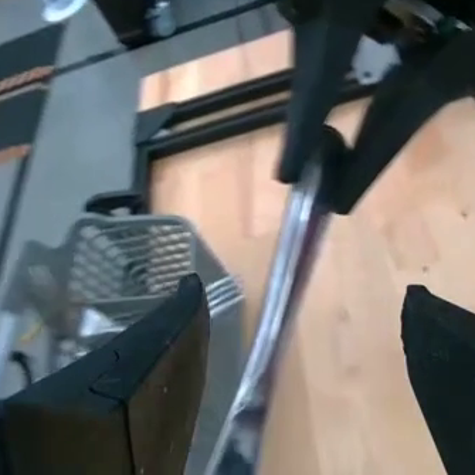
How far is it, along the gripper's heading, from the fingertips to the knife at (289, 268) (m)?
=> 0.045 meters forward.
